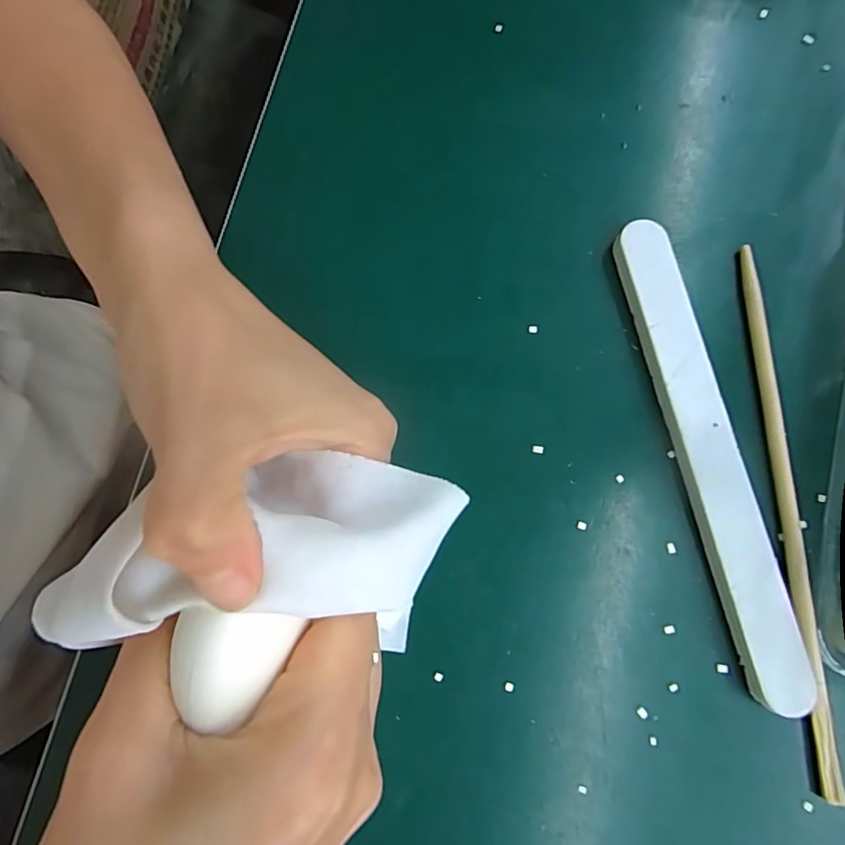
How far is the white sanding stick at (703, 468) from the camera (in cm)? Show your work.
Edge pixels: (629, 222), (795, 719)
Real span ≈ 18.6 cm
Span in pixels = √((795 - 629)² + (719 - 222)²) = 524 px
Focal length ≈ 510 px
Distance = focal length · real span / span in pixels = 510 · 18.6 / 524 = 18.1 cm
